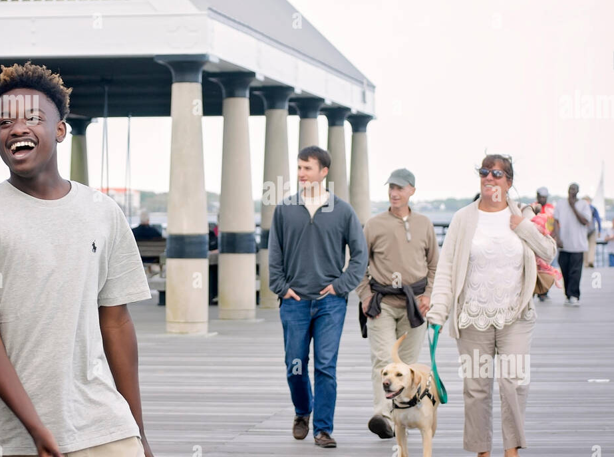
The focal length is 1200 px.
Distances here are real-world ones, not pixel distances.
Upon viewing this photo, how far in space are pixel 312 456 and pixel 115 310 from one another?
4770mm

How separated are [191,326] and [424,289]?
7.86 m

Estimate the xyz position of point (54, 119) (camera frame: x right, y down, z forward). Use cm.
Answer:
(-77, -33, 364)

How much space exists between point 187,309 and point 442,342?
3611 millimetres

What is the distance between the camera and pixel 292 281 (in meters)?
8.78

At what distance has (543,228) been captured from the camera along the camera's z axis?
8.47 metres

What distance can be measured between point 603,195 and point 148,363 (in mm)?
43409

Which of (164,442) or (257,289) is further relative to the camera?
(257,289)

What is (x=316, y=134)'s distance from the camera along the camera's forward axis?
74.7 ft

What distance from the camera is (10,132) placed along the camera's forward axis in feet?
11.5

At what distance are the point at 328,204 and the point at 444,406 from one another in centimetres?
275

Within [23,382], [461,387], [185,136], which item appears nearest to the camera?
[23,382]

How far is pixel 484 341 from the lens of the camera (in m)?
7.67

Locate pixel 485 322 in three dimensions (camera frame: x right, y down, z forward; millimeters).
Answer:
(1132, 596, 7627)

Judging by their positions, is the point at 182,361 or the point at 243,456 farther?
the point at 182,361

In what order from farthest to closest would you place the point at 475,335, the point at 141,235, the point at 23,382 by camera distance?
the point at 141,235 → the point at 475,335 → the point at 23,382

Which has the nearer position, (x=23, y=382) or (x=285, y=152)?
(x=23, y=382)

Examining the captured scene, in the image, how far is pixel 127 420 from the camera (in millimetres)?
3570

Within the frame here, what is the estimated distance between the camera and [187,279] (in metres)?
16.4

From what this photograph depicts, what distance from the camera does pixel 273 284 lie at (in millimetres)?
8726

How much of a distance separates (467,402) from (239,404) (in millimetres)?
3354

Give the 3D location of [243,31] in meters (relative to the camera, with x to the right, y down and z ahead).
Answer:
(-0.93, -2.85, 17.36)

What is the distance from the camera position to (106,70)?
1796 centimetres
